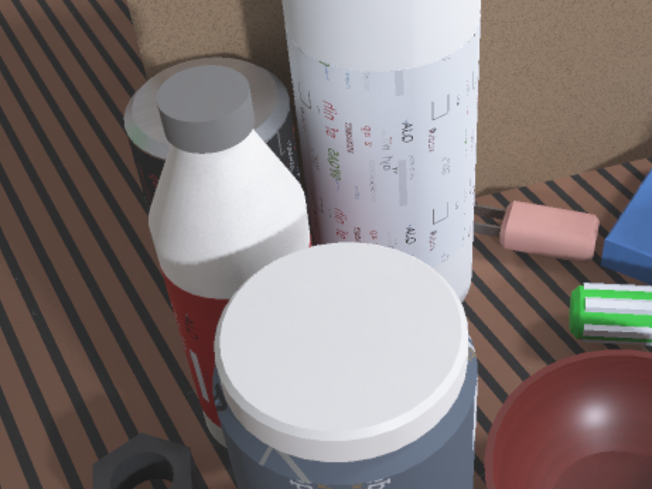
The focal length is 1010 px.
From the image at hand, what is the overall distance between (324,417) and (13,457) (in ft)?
0.68

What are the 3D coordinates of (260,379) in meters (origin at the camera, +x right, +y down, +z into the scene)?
(-0.019, 0.040, 0.300)

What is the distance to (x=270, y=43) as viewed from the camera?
0.44 metres

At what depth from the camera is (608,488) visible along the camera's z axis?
40.2 cm

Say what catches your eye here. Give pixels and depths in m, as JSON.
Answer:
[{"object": "charger", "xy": [542, 231], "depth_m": 0.488}, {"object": "jar", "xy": [351, 431], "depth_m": 0.285}]

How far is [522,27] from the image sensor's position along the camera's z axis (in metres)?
0.46

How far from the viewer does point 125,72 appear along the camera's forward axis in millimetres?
634

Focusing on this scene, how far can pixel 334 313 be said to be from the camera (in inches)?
12.42

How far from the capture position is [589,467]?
409 mm

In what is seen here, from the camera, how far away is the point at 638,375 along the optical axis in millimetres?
409

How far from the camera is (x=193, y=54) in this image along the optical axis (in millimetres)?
431

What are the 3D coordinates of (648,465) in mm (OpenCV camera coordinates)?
(133, 91, 407)
